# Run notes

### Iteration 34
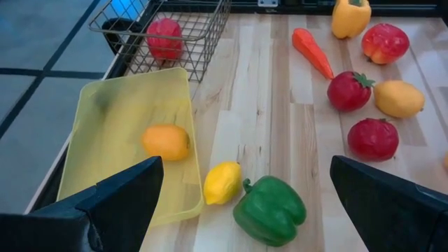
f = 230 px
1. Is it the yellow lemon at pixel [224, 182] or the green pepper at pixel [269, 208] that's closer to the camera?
the green pepper

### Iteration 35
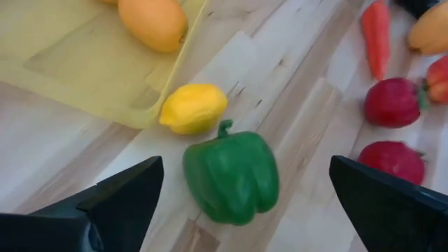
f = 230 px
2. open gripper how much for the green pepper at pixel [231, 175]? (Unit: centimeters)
7.8 centimetres
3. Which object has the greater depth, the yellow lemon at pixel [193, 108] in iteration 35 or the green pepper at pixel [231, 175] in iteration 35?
the yellow lemon

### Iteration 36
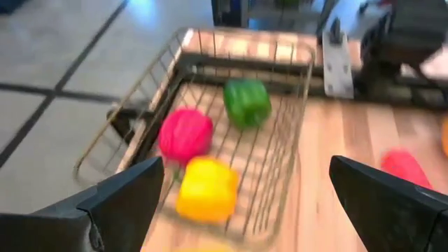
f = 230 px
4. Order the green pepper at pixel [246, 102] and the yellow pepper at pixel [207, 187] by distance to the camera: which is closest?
the yellow pepper
